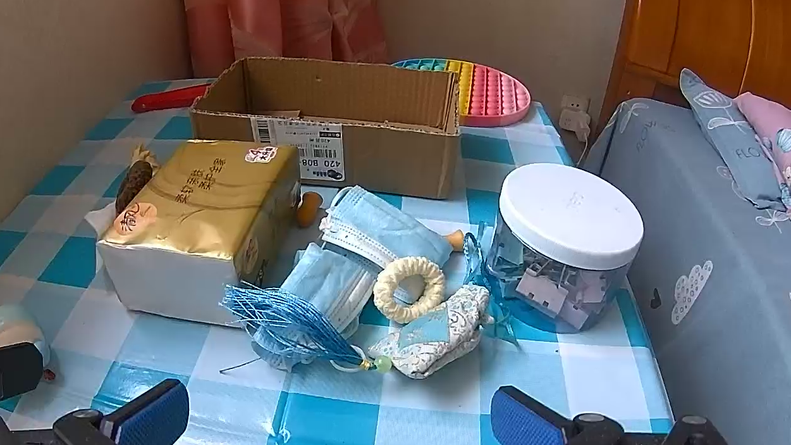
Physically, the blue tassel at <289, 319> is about 85 mm in length.
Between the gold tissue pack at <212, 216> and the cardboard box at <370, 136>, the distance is 151 mm.
